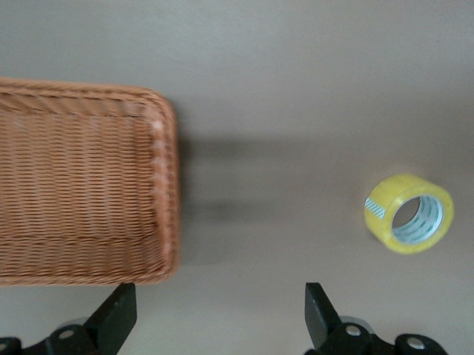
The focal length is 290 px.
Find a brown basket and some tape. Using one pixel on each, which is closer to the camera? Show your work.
Brown basket: pixel (89, 154), depth ≈ 36.1 cm
Tape: pixel (428, 225), depth ≈ 42.0 cm
Comparison: 36.1 < 42.0
Closer: brown basket
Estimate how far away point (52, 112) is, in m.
0.34
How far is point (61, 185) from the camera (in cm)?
36.9
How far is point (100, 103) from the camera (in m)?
0.31
